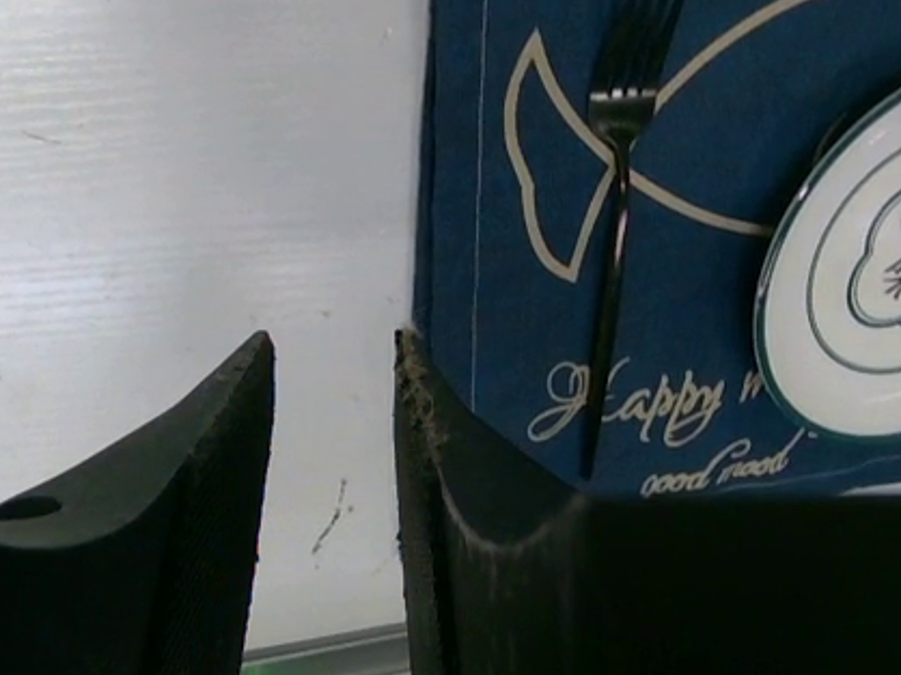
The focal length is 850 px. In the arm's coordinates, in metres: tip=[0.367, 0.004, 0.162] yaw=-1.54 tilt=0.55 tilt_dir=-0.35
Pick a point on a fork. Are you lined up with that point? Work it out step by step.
Fork: at (634, 48)
Spot straight below the gripper: (251, 139)
Offset right in the image ≈ 0.136 m
Offset up in the image ≈ 0.027 m
Image right, in the arm's axes = (cos(yaw), sin(yaw)) = (cos(-1.54), sin(-1.54)) = (0.031, -1.000)
Image up, in the arm's axes = (-sin(yaw), cos(yaw)) = (1.000, 0.031)
Move = offset right × image right + offset up × image up = 0.136 × (0.031, -1.000) + 0.027 × (1.000, 0.031) = (0.031, -0.135) m
Goal = tip + move = (0.367, 0.004) + (0.031, -0.135) = (0.398, -0.131) m
Length of the move = √(0.031² + (-0.135)²) = 0.139 m
Lined up (within 0.02 m)? 0.139 ≥ 0.02, so no
